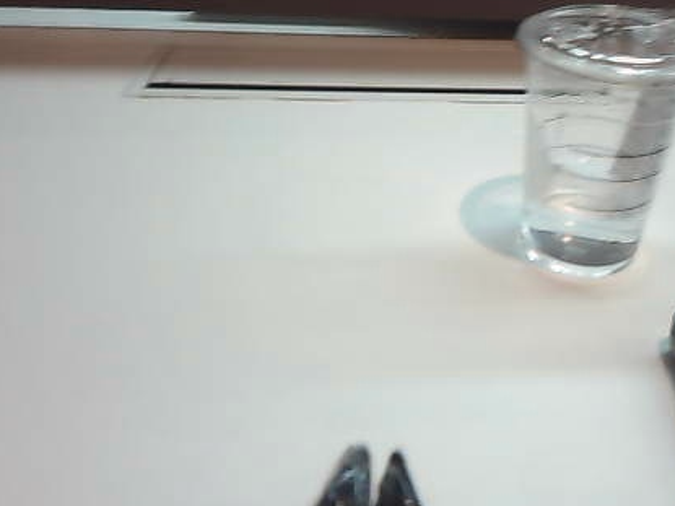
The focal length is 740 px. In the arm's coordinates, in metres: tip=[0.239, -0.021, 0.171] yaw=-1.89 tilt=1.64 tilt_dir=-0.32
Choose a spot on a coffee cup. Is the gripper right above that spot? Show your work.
Coffee cup: pixel (609, 140)
Going straight down, the gripper lands: below the picture
Error right in the picture ≈ 0.085 m
Error up in the picture ≈ 0.261 m
Picture right, in the arm's axes = (cos(yaw), sin(yaw)) = (cos(-1.89), sin(-1.89)) = (-0.314, -0.949)
Picture up, in the arm's axes = (-sin(yaw), cos(yaw)) = (0.949, -0.314)
Move = error right × picture right + error up × picture up = 0.085 × (-0.314, -0.949) + 0.261 × (0.949, -0.314) = (0.221, -0.163) m
Target = tip + move = (0.239, -0.021) + (0.221, -0.163) = (0.460, -0.184) m
Distance to move = √(0.221² + (-0.163)²) = 0.275 m
Lined up (within 0.02 m)? 0.275 ≥ 0.02, so no
